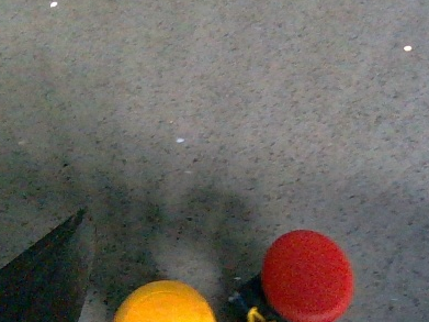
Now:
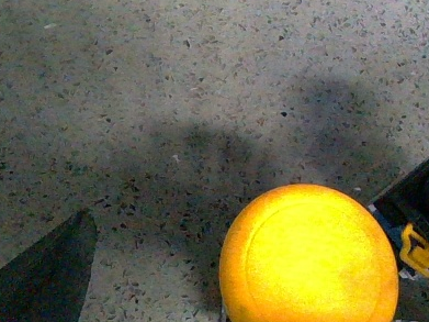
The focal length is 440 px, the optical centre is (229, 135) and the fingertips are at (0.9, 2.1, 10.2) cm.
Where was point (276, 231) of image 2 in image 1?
[145, 310]
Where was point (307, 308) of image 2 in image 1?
out of view
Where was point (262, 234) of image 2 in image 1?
[137, 311]
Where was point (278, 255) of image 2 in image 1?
out of view
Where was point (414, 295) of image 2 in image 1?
out of view
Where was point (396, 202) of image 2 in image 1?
[247, 292]
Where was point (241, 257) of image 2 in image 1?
out of view
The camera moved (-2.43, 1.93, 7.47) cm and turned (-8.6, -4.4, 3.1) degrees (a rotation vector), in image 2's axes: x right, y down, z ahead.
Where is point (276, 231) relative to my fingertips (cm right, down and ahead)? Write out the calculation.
Same point in image 1: (145, 310)
Lens distortion: small
Corrected for the turn = (145, 310) rotated by (8.6, 4.4, -3.1) degrees = (190, 239)
Parallax in x = 190 - 276 = -86 px
Pixels from centre = 190 - 229 = -39 px
Depth = (focal length × move right - pixels from centre × move ahead) / parallax = (440 × (-2.43) - (-39) × 7.47) / (-86) = (-1069.2 - (-291.33)) / (-86) = -777.87 / (-86) = 9.0 cm
Right of the camera = (x - centre x) × depth / focal length = (276 - 229) × 9.0 / 440 = 1.0 cm
Down from the camera = (y - centre y) × depth / focal length = (231 - 135) × 9.0 / 440 = 2.0 cm
Offset = (right, down, depth) - fingertips = (1.0, 2.0, 9.0) - (0.9, 2.1, 10.2) = (0.1, -0.1, -1.2) cm
Between the fingers? yes
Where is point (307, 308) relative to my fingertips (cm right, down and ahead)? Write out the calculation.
Same point in image 1: out of view, so can't triangulate
Depth by eye ≈ 8.3 cm
Right of the camera = (x - centre x) × depth / focal length = (307 - 229) × 8.3 / 440 = 1.5 cm
Down from the camera = (y - centre y) × depth / focal length = (308 - 135) × 8.3 / 440 = 3.3 cm
Offset = (right, down, depth) - fingertips = (1.5, 3.3, 8.3) - (0.9, 2.1, 10.2) = (0.6, 1.2, -1.9) cm
Between the fingers? yes
